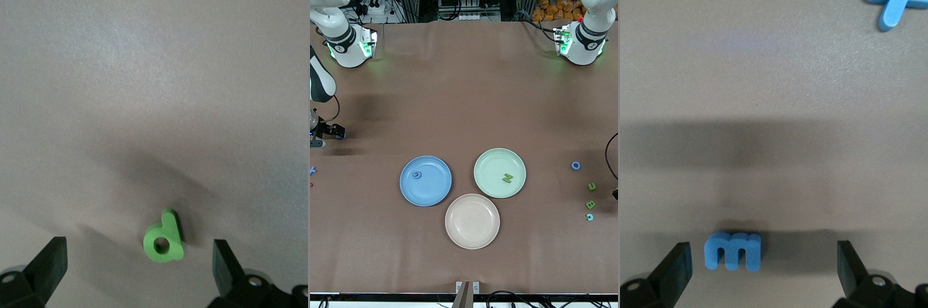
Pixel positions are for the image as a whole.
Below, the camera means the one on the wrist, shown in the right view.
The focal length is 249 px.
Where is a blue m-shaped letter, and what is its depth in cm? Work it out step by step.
Position in the image: (733, 251)
Endpoints: (704, 250), (761, 252)
Span in the image = √((761 − 704)² + (252 − 250)²) = 57 px
True span ≈ 3.6 cm
Distance from the camera = focal length × true span / span in the image = 249 × 3.6 / 57 = 15.7 cm
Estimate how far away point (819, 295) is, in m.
0.175
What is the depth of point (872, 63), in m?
0.141
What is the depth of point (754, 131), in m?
0.151
